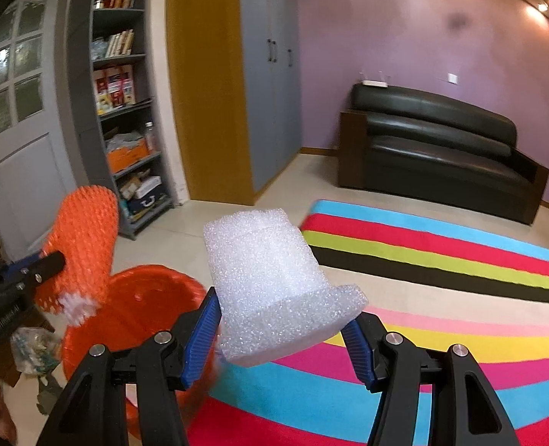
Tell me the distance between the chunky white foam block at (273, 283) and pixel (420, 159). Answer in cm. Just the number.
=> 159.0
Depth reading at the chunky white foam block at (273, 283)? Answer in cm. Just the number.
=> 9.9
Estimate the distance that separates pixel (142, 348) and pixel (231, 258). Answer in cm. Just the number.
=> 6.0
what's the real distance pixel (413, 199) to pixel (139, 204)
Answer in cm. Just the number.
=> 181.3
